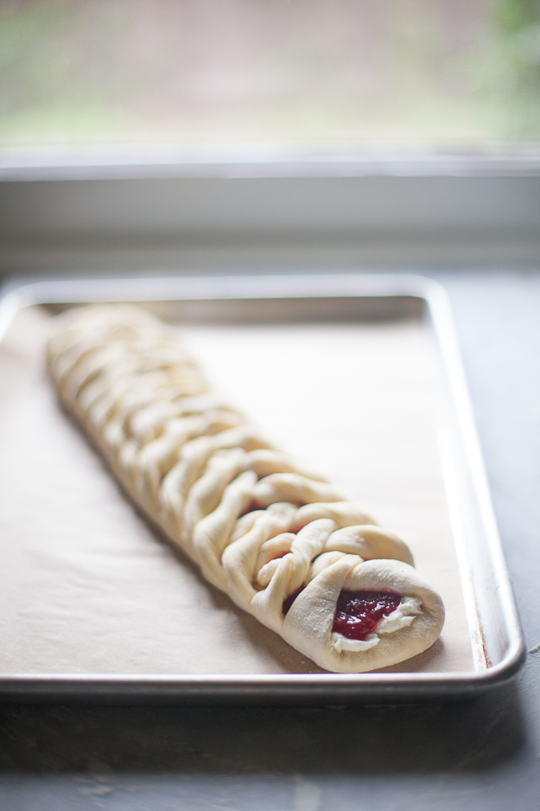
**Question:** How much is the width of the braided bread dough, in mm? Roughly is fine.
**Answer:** 81

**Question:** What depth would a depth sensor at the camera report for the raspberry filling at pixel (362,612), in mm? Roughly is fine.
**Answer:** 568

